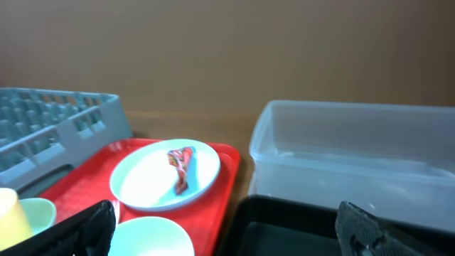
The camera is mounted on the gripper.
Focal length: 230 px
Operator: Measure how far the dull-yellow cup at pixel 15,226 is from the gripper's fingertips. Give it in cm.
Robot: 28.1 cm
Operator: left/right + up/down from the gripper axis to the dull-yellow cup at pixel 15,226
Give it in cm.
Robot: left 22.6 cm, down 12.8 cm
